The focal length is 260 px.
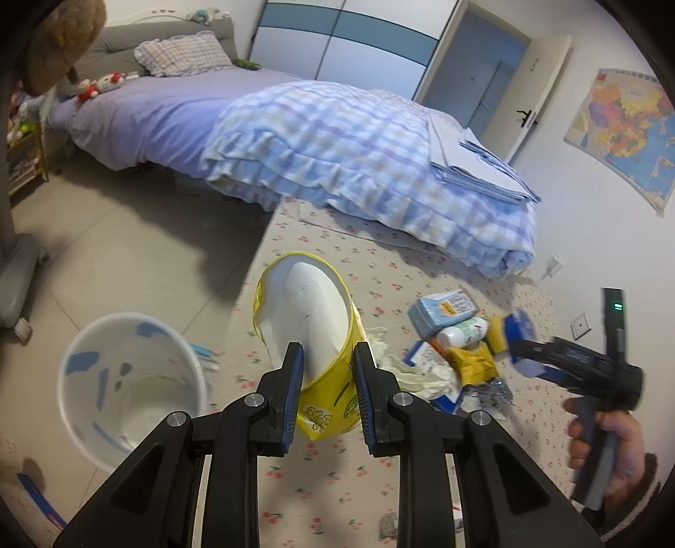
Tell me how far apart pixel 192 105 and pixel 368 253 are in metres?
0.606

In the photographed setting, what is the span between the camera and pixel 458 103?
2716 millimetres

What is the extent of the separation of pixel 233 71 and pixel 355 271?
1644 mm

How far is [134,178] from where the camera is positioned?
0.815m

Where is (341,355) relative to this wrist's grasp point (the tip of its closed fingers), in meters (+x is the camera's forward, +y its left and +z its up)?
(-0.017, -0.005, 0.003)

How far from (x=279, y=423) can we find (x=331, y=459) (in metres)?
0.188

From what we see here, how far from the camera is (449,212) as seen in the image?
400 millimetres

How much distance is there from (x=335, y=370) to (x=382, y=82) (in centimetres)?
241.7

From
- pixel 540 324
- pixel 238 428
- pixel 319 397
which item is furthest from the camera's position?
pixel 540 324

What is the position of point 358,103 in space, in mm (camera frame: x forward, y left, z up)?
(447, -60, 380)

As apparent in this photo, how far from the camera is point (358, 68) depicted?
1.661m

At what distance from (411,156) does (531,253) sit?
0.950 feet

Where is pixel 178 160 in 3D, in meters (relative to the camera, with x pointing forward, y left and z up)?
(0.550, 0.407, 0.332)

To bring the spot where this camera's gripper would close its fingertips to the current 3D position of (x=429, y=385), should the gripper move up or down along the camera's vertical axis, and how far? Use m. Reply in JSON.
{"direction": "down", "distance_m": 0.073}

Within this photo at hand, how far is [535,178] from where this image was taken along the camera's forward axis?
1.238 m

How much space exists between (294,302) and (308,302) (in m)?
0.010

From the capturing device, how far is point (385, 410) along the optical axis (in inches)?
2.88

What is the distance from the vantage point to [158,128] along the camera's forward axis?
0.503 meters

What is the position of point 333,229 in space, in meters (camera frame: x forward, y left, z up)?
(0.427, -0.006, 0.092)

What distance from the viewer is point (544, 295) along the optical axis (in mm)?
574

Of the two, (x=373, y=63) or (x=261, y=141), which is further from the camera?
(x=373, y=63)

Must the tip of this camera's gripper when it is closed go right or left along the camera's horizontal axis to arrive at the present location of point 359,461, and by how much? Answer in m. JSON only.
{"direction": "right", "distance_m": 0.029}

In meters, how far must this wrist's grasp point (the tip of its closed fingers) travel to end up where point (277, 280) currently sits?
0.054

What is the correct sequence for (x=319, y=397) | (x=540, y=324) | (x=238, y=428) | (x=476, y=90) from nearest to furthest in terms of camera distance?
(x=238, y=428), (x=319, y=397), (x=540, y=324), (x=476, y=90)

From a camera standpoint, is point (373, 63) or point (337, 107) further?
point (373, 63)

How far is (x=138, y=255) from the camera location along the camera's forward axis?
0.618 metres

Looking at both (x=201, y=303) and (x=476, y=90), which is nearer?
(x=201, y=303)
